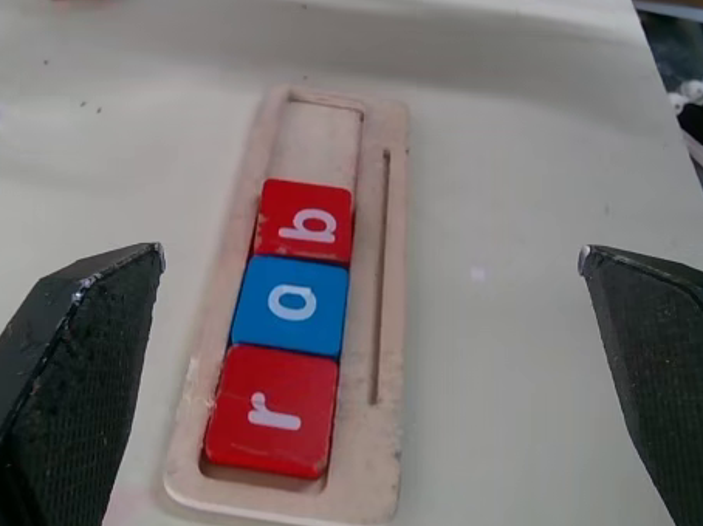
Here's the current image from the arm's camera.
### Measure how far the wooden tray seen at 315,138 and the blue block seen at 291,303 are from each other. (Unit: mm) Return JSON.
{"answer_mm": 79}

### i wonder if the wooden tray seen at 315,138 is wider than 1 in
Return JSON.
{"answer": true}

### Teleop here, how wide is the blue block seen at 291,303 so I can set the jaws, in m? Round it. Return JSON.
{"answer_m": 0.03}

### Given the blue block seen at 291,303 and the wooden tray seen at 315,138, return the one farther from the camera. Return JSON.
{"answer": "wooden tray"}

